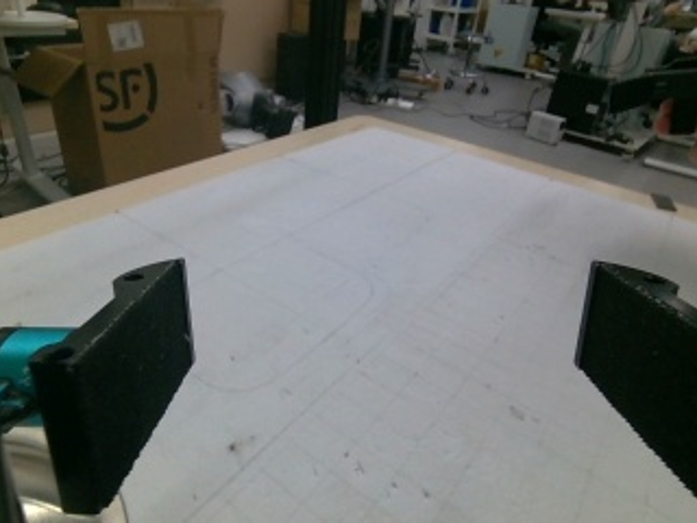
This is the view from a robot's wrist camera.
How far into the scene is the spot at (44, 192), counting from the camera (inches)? 63.7 in
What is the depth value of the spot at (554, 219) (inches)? 18.3 in
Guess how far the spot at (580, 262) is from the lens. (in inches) 15.7 in
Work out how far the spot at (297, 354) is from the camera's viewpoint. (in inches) 10.8 in
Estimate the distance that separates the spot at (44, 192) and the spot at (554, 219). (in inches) 67.7 in
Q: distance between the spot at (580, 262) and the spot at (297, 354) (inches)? 10.3 in
